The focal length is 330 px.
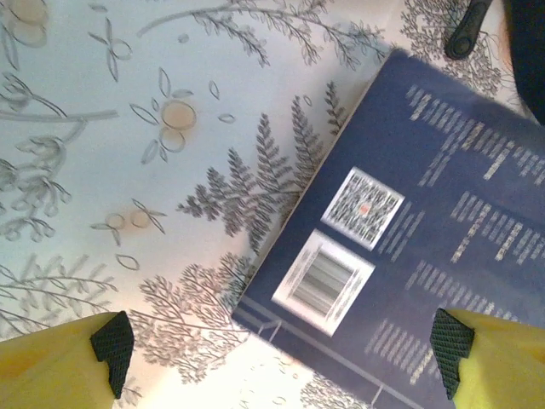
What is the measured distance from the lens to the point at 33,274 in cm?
11.7

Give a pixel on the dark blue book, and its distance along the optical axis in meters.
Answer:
(409,213), 0.132 meters

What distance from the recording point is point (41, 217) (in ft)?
0.38

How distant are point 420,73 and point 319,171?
55mm

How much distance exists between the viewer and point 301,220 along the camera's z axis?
13.5 cm

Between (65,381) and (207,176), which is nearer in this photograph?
(65,381)

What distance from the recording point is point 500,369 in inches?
2.61

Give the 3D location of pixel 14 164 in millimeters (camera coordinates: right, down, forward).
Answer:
(-89, -14, 112)

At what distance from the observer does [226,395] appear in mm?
150

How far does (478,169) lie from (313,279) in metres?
0.08

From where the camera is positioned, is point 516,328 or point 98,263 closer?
point 516,328

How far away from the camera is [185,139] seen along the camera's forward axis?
0.13 m

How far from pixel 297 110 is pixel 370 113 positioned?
0.03 m

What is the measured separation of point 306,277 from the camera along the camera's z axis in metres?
0.14

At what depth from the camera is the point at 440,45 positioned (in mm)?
178

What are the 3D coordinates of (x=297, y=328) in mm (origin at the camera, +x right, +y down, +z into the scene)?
(9, 51, 137)

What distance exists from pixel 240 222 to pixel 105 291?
0.195 ft
